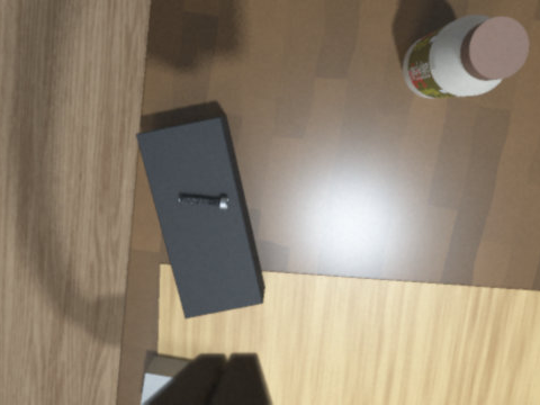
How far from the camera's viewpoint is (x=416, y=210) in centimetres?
35.1

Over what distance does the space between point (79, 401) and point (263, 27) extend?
122.8cm

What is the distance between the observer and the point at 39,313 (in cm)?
120.5

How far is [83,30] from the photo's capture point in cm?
106.6

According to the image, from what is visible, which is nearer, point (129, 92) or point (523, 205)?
point (523, 205)

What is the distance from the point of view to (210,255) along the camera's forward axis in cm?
32.8

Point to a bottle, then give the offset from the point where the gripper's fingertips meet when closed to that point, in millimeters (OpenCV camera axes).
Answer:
[466,56], offset (109, -112, 129)

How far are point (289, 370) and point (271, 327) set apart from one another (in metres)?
0.04

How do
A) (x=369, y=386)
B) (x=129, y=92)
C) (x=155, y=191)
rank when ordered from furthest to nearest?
(x=129, y=92) → (x=369, y=386) → (x=155, y=191)

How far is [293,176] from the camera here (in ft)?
1.15

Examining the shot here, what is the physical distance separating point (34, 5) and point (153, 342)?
97.0cm

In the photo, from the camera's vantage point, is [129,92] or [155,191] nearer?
[155,191]

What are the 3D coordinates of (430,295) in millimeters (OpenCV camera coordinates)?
(128, 74, 363)

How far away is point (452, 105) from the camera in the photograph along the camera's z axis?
1.098 feet

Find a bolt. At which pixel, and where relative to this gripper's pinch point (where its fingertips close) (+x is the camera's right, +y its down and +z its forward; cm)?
[206, 201], offset (-3.3, -3.8, 21.2)

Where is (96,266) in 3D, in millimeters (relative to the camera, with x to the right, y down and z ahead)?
(-427, 157, 1175)

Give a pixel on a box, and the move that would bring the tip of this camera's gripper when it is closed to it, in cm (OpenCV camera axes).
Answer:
(203, 232), offset (-3.7, -1.7, 22.3)

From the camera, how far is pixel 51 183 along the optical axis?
1.14 metres

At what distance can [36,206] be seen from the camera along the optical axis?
1.15 metres

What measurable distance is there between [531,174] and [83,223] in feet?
3.42
